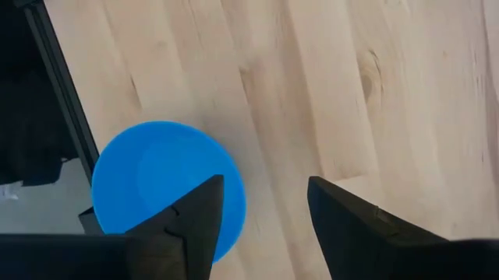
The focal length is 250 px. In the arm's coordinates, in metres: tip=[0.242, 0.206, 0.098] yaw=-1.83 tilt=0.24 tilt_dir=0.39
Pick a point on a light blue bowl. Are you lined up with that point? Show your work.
Light blue bowl: pixel (159, 182)
Going straight down, the gripper lands at: (278, 140)
Gap right in the image ≈ -0.110 m
Gap up in the image ≈ -0.043 m
Image right, in the arm's axes = (cos(yaw), sin(yaw)) = (cos(-1.83), sin(-1.83)) = (-0.256, -0.967)
Image up, in the arm's axes = (-sin(yaw), cos(yaw)) = (0.967, -0.256)
Move = gap right × image right + gap up × image up = -0.110 × (-0.256, -0.967) + (-0.043) × (0.967, -0.256) = (-0.013, 0.117) m
New position = tip + move = (0.242, 0.206) + (-0.013, 0.117) = (0.229, 0.323) m
Distance to move = √((-0.013)² + 0.117²) = 0.118 m
Lined up (within 0.02 m)? 0.118 ≥ 0.02, so no
